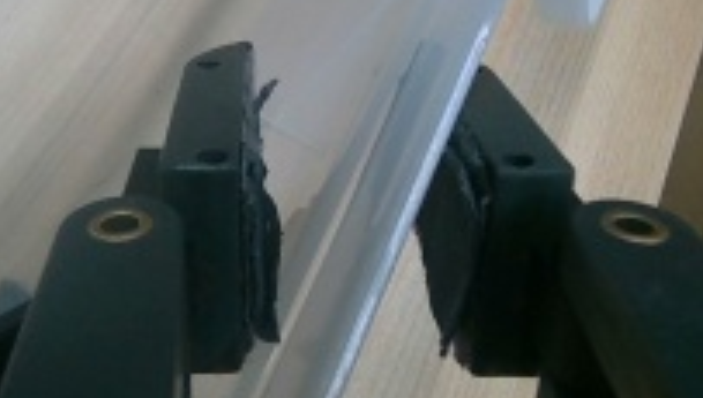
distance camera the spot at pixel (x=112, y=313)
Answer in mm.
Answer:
63 millimeters
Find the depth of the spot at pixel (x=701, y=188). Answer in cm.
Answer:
21.2 centimeters
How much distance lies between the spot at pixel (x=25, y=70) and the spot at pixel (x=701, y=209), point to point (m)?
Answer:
0.174 meters
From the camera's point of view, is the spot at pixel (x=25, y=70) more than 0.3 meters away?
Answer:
no
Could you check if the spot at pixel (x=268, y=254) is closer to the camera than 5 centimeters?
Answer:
no
